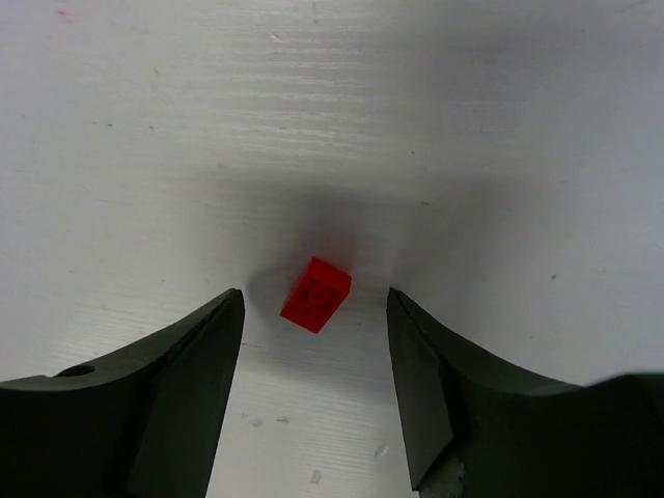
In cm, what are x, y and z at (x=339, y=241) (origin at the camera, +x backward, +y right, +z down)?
(-13.9, 0.3, -0.5)

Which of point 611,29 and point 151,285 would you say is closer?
point 611,29

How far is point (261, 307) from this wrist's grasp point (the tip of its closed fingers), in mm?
25

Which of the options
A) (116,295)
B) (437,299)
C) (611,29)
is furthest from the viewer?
(116,295)

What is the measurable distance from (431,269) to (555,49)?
2.84 inches

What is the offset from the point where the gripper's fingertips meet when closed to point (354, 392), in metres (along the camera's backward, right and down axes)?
(-0.031, 0.016, 0.045)

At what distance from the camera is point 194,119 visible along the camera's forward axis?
123 millimetres

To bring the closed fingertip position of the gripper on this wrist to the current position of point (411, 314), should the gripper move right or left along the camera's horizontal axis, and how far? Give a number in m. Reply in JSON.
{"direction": "right", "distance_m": 0.029}

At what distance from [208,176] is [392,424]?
138mm

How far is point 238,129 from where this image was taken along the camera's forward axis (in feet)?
0.403

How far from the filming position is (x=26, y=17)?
0.374 feet

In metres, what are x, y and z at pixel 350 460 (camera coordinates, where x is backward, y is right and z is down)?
(-0.211, 0.009, 0.107)

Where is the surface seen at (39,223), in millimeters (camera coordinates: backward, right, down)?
(-154, -112, -12)

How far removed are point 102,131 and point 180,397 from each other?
3.62 inches

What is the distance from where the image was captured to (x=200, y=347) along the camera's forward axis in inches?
3.96

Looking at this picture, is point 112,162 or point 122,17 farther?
point 112,162

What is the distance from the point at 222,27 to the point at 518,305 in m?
0.128

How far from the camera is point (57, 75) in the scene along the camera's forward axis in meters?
0.122

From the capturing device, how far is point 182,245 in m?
0.150

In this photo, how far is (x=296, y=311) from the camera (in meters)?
0.146

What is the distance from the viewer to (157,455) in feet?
0.250

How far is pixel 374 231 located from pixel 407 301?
0.025m

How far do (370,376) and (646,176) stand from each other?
0.119m

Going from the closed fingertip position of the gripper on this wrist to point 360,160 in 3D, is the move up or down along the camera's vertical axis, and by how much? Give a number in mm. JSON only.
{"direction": "up", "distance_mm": 45}

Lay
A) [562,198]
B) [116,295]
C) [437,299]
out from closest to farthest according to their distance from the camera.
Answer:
[562,198], [437,299], [116,295]

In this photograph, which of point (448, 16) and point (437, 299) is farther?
point (437, 299)

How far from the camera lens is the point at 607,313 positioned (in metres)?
0.139
